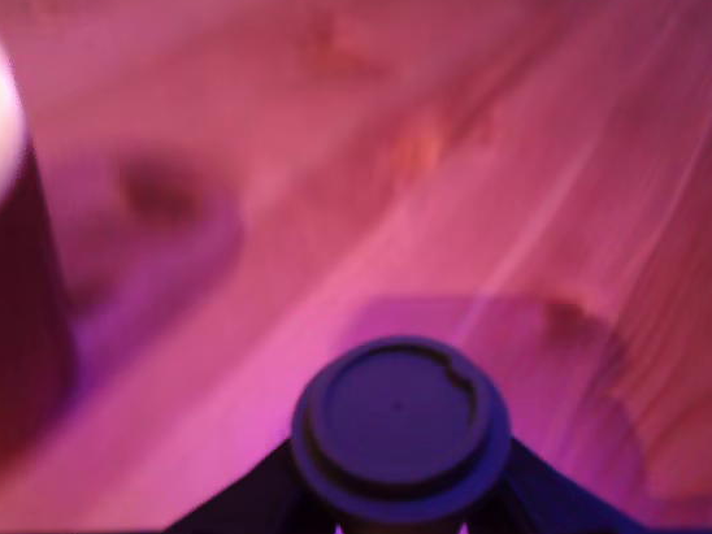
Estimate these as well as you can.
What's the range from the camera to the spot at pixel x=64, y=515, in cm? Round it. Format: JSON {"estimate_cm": 14}
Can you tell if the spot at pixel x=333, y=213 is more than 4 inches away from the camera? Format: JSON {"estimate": true}
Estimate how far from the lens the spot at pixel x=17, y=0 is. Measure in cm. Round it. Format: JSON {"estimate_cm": 29}
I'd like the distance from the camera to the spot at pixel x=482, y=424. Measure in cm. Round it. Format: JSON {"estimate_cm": 8}
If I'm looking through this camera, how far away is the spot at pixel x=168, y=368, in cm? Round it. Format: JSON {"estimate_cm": 17}
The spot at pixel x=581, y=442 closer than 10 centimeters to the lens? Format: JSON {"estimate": false}
